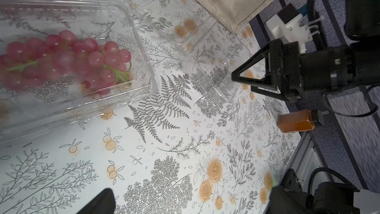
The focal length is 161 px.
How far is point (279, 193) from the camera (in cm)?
8.1
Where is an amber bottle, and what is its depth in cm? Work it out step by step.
Position in the image: (296, 123)
Edges: (299, 111), (301, 131)
Span in pixels = sqrt((301 - 299)^2 + (131 - 111)^2) = 20 px
Physical span ≈ 5.5 cm
Distance = focal length * physical span / span in pixels = 161 * 5.5 / 20 = 44.3 cm
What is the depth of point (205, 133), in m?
0.328
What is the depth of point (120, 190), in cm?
21.9
